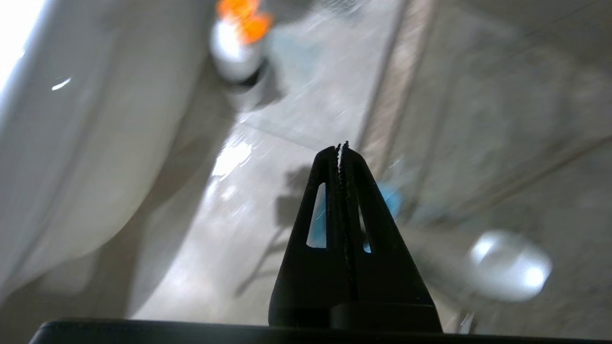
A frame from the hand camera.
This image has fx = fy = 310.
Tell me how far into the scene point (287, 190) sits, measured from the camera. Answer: Looks like 57.4cm.
